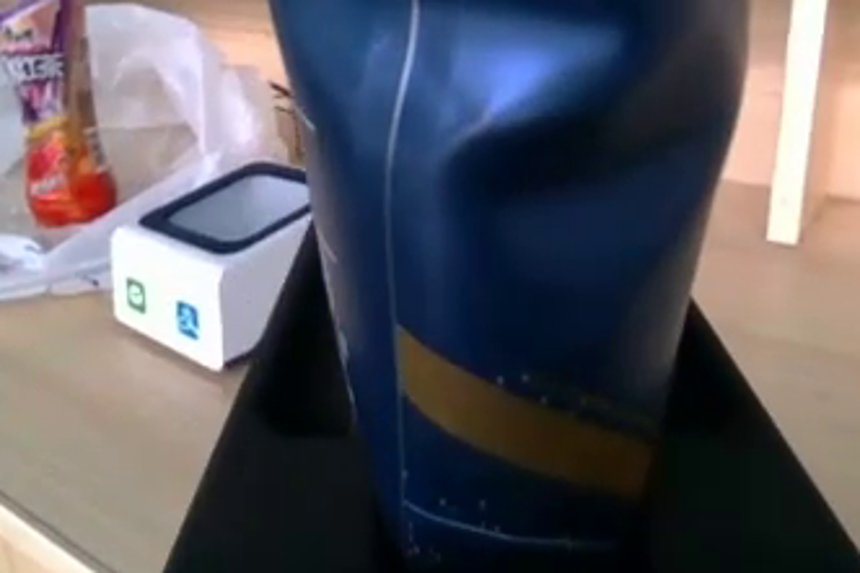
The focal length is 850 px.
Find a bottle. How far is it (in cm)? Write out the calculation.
Pixel: (32, 1)
Opposite edges: (9, 76), (85, 60)
Size in the image = sqrt((85 - 9)^2 + (76 - 60)^2) = 78 px
Physical size ≈ 5.2 cm
Distance = focal length * physical size / size in the image = 850 * 5.2 / 78 = 56.7 cm
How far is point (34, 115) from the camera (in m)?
0.597
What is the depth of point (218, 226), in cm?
43.7
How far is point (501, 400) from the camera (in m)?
0.061
